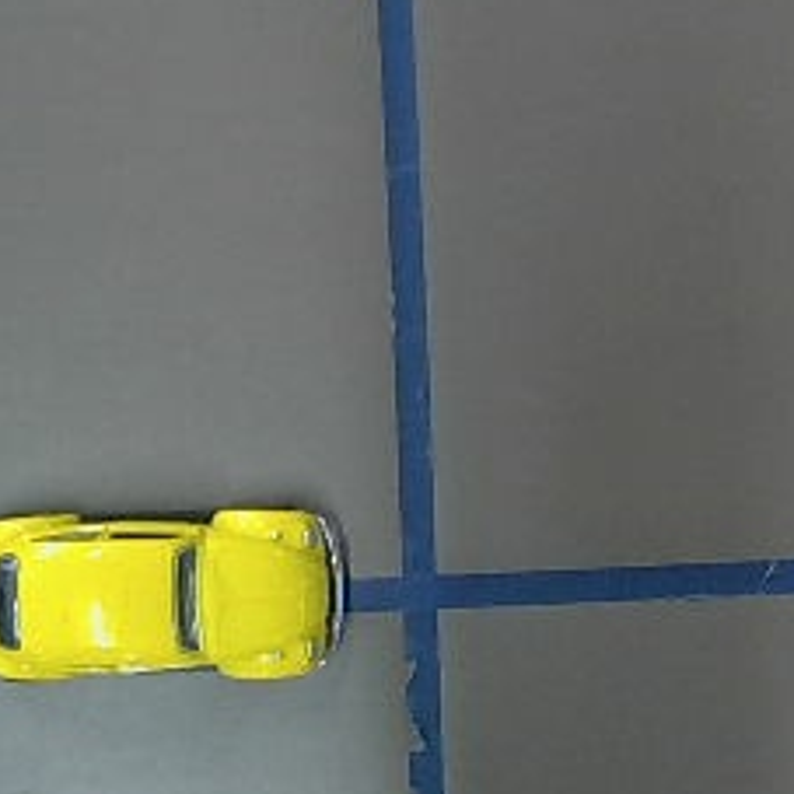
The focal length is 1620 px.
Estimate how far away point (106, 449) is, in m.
0.471
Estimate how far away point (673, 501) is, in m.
0.468
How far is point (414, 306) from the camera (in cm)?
46.5
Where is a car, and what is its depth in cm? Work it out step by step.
Position in the image: (236, 592)
Endpoints: (143, 519), (143, 669)
Span in pixels = 669 - 519 = 150 px
True span: about 4.2 cm
Depth = focal length * true span / span in pixels = 1620 * 4.2 / 150 = 45.4 cm
